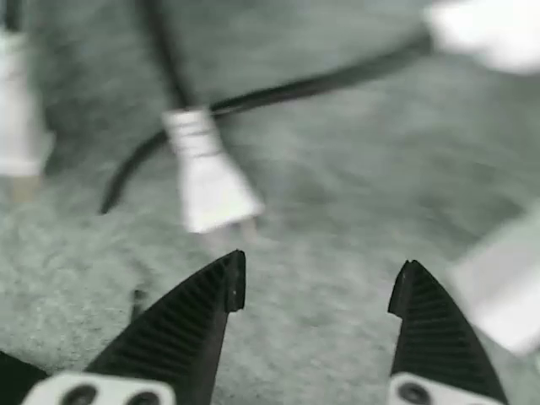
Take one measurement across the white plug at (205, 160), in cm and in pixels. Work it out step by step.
Actual size ≈ 4.2 cm
Edge pixels: (189, 110), (227, 225)
Size in pixels = √((227 - 189)² + (225 - 110)²) = 121 px
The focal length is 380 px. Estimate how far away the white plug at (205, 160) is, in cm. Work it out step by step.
Distance = focal length · actual size / size in pixels = 380 · 4.2 / 121 = 13.2 cm
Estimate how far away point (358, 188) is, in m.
0.138
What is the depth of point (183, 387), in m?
0.079
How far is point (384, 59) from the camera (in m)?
0.116
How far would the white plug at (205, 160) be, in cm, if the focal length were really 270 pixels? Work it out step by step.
Distance = focal length · actual size / size in pixels = 270 · 4.2 / 121 = 9.4 cm
